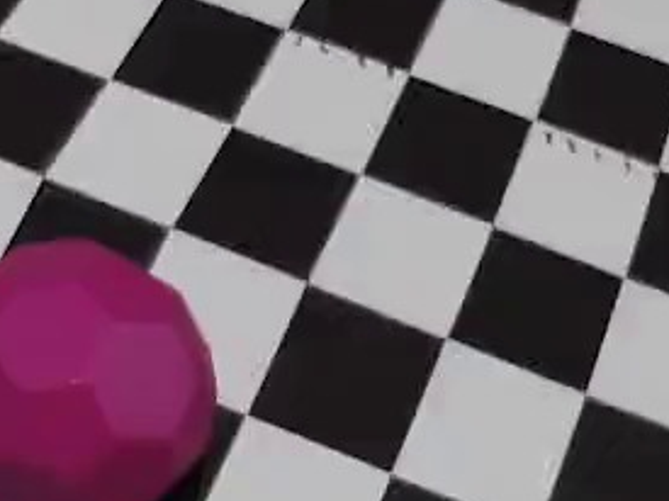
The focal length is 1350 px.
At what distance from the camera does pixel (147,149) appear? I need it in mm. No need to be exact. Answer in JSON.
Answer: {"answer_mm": 188}
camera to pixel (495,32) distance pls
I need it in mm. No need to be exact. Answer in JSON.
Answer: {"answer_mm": 203}
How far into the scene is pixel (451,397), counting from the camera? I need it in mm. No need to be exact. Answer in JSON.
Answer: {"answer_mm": 173}
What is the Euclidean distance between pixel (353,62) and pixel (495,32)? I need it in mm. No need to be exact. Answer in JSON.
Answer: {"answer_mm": 23}
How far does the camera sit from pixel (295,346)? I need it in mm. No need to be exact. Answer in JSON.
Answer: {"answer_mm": 175}
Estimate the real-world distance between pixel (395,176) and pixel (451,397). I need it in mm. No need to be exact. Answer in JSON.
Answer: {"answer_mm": 34}
